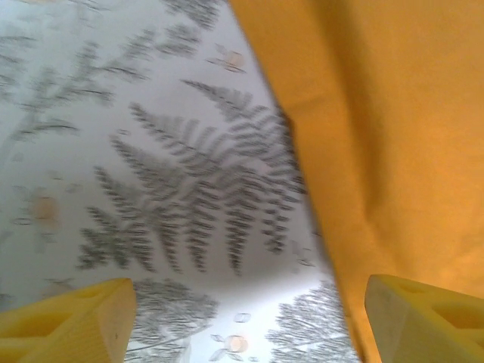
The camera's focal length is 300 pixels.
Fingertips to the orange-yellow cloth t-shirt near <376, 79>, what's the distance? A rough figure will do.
around 4 inches
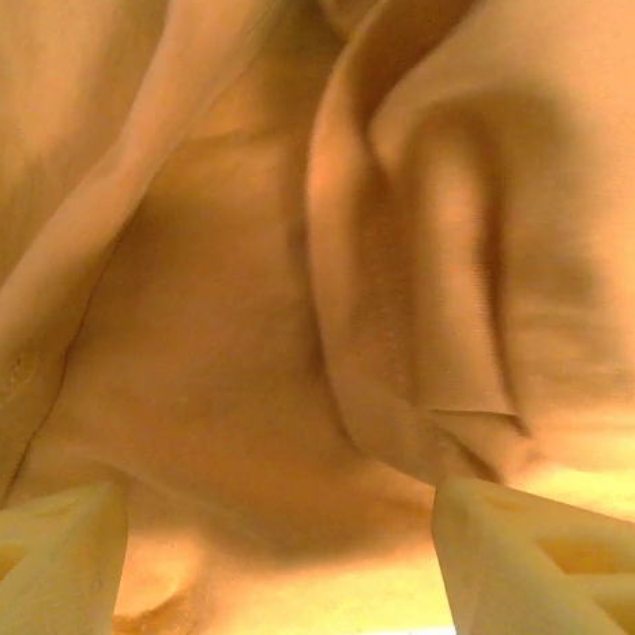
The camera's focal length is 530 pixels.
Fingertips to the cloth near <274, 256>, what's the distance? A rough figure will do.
around 2 inches
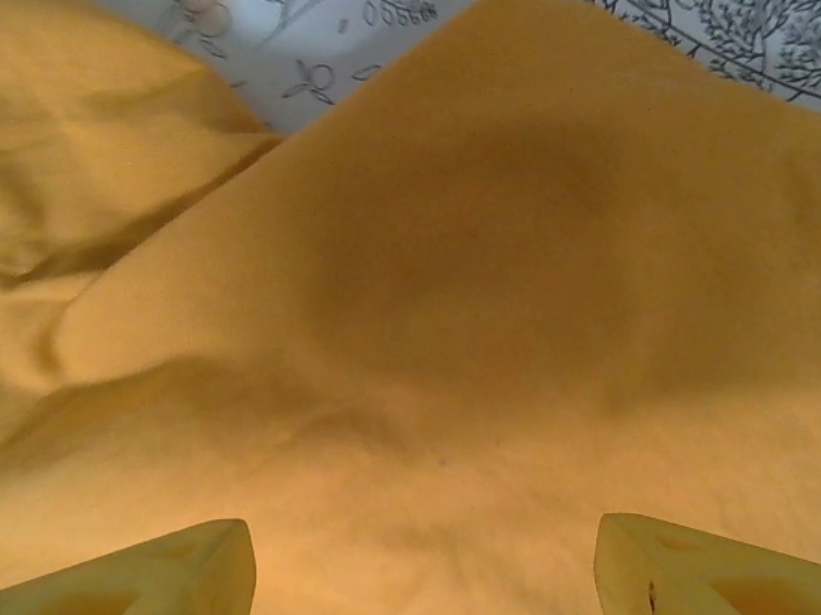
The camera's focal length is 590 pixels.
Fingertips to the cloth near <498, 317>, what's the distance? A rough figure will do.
around 2 inches
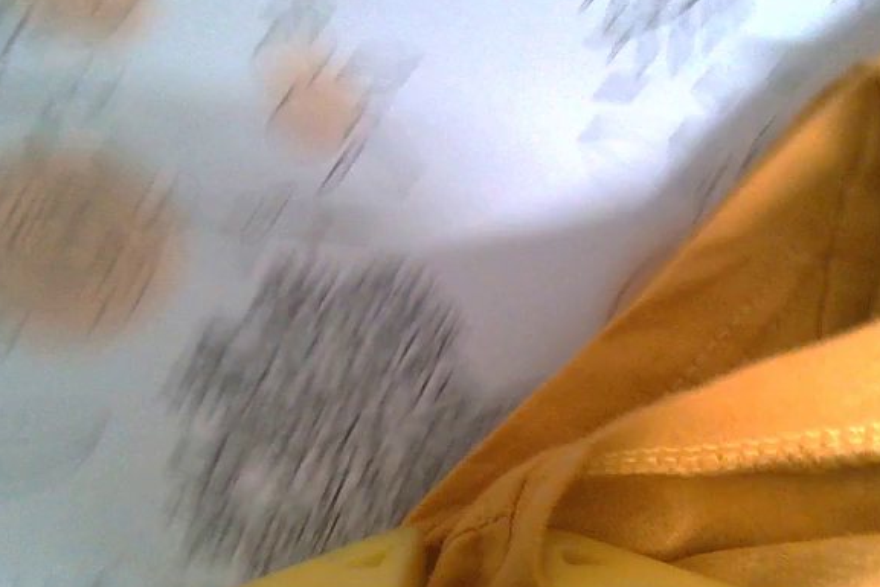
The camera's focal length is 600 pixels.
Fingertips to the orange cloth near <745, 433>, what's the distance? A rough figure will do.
around 2 inches
